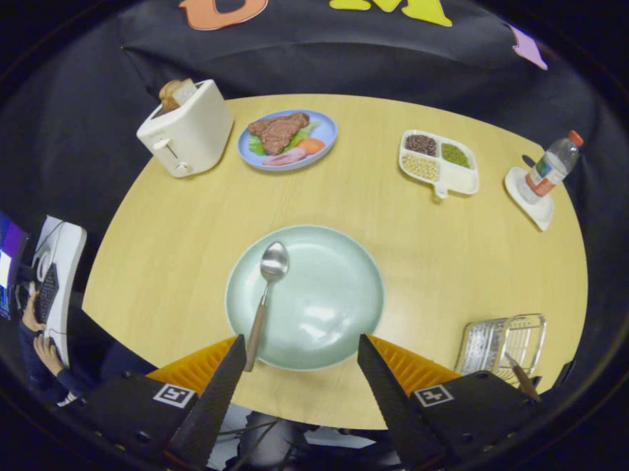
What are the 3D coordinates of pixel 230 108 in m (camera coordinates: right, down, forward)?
(-0.258, -0.459, 0.575)

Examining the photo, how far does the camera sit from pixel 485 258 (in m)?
0.290

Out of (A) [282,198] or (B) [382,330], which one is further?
(A) [282,198]

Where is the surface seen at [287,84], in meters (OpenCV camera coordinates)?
(-0.088, -0.597, 0.615)

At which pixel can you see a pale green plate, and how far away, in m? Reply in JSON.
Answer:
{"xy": [338, 294], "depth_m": 0.287}

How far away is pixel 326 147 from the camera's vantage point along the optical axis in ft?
1.265

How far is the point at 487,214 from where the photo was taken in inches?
12.78

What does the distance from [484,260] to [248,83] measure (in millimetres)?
890

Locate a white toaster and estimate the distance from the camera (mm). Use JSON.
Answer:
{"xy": [189, 128], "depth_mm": 314}

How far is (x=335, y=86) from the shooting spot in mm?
606

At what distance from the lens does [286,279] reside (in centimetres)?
30.2

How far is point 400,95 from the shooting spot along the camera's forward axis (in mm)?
590

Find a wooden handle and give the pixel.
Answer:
(521, 380)

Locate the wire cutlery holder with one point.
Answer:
(503,344)

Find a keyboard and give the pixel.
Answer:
(45, 294)

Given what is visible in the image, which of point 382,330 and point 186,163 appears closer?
point 382,330

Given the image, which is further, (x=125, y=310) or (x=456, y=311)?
(x=125, y=310)

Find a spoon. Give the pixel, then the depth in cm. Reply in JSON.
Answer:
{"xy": [266, 294], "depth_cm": 28.0}

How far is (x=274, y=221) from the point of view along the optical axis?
356 mm

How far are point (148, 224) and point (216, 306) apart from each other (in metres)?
0.262

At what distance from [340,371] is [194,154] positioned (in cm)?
47.6

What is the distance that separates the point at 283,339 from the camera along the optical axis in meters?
0.263

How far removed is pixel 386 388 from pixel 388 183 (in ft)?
1.184
